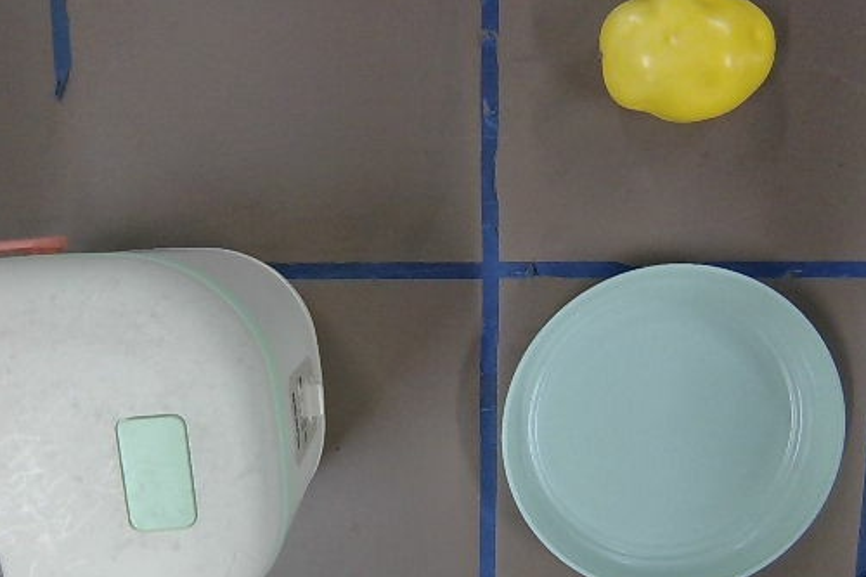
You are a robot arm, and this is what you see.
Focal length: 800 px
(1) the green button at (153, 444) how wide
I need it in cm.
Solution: 2.6 cm.
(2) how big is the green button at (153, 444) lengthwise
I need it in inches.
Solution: 1.8 in.
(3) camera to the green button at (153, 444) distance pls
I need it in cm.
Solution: 30.7 cm.
